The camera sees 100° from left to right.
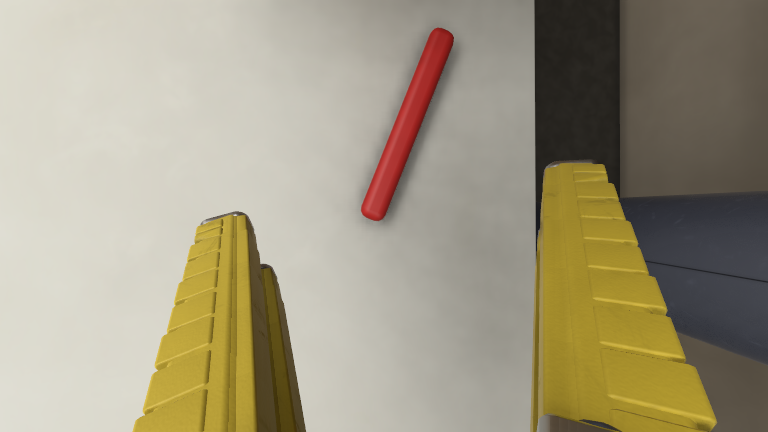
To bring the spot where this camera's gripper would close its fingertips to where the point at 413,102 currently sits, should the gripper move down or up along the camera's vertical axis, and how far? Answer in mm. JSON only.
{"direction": "up", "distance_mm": 125}

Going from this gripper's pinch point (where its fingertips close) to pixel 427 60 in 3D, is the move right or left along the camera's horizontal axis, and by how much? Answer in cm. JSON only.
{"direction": "right", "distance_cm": 4.0}

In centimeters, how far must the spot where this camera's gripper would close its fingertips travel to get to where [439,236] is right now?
22.8

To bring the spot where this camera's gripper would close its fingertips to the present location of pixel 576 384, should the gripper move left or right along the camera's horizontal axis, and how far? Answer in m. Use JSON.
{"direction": "right", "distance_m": 0.028}

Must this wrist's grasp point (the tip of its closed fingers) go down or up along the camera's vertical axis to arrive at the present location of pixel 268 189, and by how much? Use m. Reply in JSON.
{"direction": "up", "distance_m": 0.034}

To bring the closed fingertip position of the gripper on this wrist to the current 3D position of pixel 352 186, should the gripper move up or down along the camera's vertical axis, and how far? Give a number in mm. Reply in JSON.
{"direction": "up", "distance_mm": 38}

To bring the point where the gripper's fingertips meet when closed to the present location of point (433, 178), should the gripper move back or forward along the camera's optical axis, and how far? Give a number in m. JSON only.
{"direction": "forward", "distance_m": 0.218}

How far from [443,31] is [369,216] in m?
0.210

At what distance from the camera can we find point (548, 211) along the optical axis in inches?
4.00

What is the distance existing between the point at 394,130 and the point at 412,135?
0.020 meters

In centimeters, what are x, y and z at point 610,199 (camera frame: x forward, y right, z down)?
(10.0, 7.0, -0.5)

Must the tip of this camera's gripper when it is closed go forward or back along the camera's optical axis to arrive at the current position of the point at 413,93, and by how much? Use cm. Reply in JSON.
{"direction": "forward", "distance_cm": 19.3}

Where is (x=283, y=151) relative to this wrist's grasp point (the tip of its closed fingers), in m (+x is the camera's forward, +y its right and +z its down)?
(0.201, -0.114, -0.075)

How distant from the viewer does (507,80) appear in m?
0.371

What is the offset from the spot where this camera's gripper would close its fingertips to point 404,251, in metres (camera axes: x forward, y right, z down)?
(0.216, 0.017, 0.034)

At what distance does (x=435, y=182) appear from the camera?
0.365 metres

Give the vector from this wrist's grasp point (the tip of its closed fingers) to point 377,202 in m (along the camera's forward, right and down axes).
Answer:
(0.190, -0.012, -0.020)

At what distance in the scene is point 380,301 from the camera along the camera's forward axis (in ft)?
1.184

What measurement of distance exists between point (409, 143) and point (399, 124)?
2.2 centimetres

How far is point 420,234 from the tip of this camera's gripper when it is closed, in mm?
221
